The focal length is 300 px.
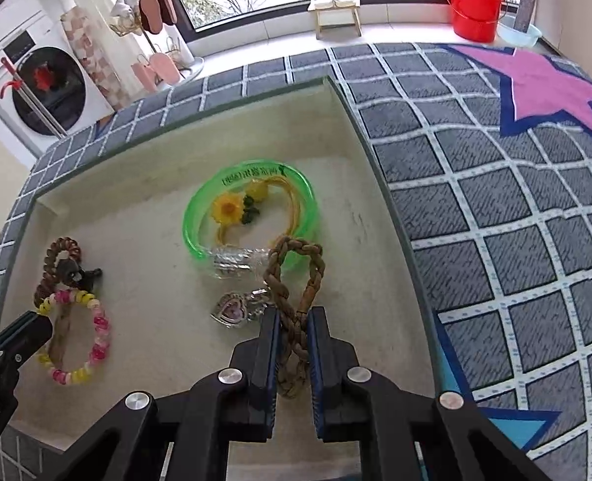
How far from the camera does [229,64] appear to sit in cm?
146.7

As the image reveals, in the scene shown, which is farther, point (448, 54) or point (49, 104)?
point (49, 104)

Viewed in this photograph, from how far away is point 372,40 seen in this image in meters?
1.301

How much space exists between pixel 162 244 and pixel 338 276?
110mm

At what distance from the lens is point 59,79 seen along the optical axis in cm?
103.3

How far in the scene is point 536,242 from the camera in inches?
4.98

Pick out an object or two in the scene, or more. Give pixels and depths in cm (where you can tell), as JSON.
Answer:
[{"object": "braided brown band", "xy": [316, 271]}, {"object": "tray", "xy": [142, 151], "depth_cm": 19.8}, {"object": "grey checked cloth", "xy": [521, 250], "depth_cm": 12.8}, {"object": "green bangle", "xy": [205, 220]}, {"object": "yellow sunflower tie", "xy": [230, 208]}, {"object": "heart pendant", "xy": [233, 309], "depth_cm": 14.0}]

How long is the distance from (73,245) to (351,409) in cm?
22.4

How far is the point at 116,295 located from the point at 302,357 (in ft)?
0.415

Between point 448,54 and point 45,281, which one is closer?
point 45,281

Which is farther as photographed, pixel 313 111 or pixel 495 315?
pixel 313 111

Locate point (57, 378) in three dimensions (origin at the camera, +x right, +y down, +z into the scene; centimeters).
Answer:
(-15.4, 8.9, 13.6)

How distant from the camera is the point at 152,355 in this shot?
0.464ft

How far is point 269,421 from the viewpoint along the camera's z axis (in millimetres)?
64

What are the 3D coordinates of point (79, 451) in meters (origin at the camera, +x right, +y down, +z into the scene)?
(-0.047, 0.046, 0.041)

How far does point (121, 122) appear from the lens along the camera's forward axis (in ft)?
0.945

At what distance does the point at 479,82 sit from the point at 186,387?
12.00 inches

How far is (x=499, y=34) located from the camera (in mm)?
1133
